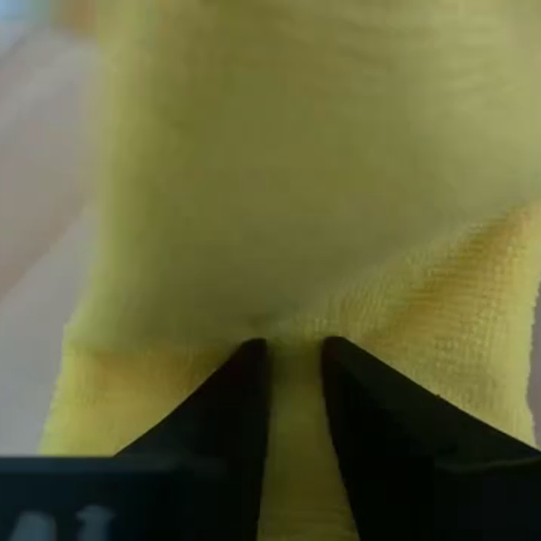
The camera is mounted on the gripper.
Please find the distance between the yellow towel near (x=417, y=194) and the gripper's fingertips.
A: 9 cm
B: 5 cm
B
